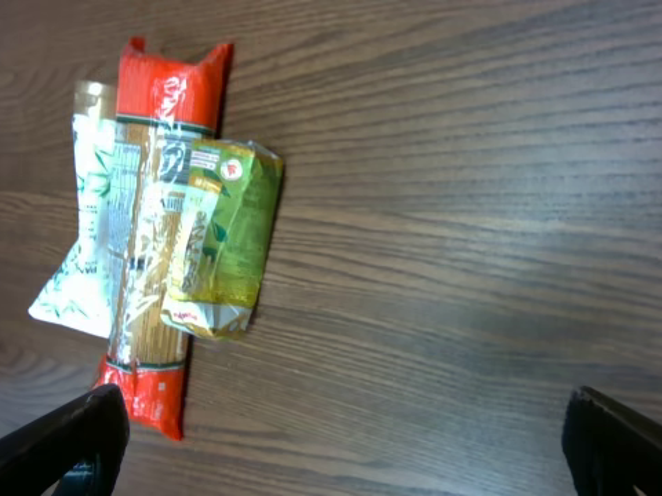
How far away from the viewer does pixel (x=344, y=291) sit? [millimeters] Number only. 302
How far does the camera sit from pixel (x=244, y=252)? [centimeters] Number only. 31.1
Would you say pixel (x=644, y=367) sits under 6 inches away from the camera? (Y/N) N
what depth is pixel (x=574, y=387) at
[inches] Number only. 9.4
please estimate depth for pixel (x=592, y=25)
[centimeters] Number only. 23.2
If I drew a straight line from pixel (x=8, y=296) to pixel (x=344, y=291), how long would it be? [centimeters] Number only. 39.1
